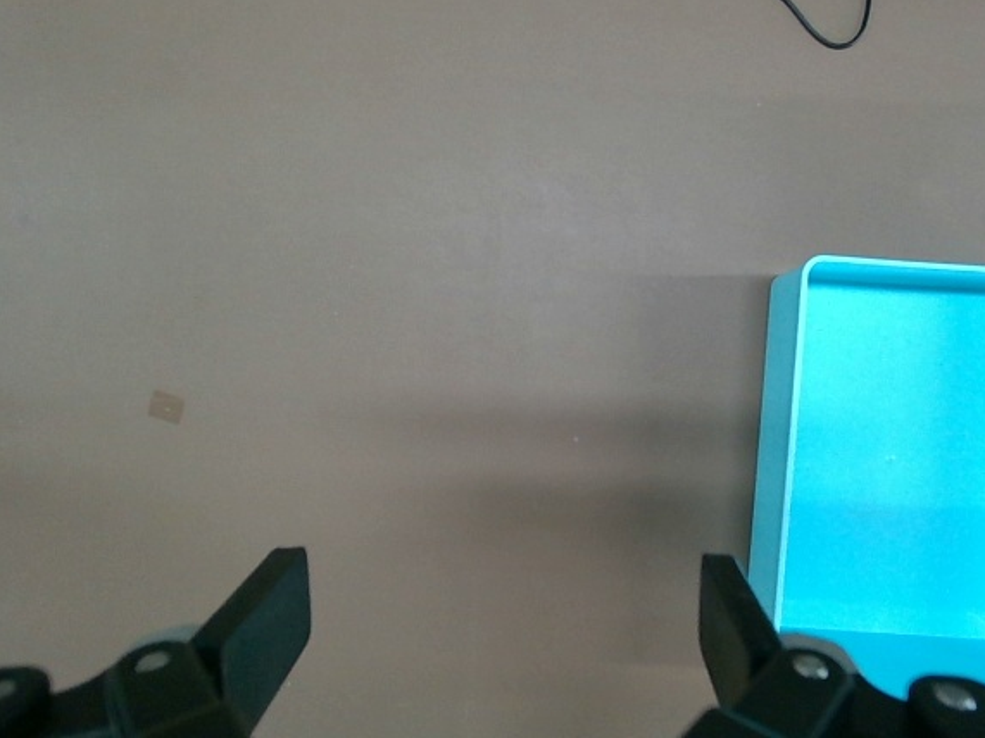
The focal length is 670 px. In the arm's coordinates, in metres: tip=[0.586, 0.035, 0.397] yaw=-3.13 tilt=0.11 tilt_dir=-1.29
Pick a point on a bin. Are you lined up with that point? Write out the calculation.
Bin: at (784, 428)
Where the gripper would land: (551, 393)
Error right in the image ≈ 0.168 m
Error up in the image ≈ -0.018 m
Image right, in the arm's axes = (cos(yaw), sin(yaw)) = (cos(-3.13), sin(-3.13)) = (-1.000, -0.012)
Image up, in the arm's axes = (-sin(yaw), cos(yaw)) = (0.012, -1.000)
Move = error right · image right + error up · image up = 0.168 · (-1.000, -0.012) + (-0.018) · (0.012, -1.000) = (-0.168, 0.016) m
Goal = tip + move = (0.586, 0.035) + (-0.168, 0.016) = (0.418, 0.051) m
Length of the move = √((-0.168)² + 0.016²) = 0.169 m
Lined up (within 0.02 m)? 0.169 ≥ 0.02, so no
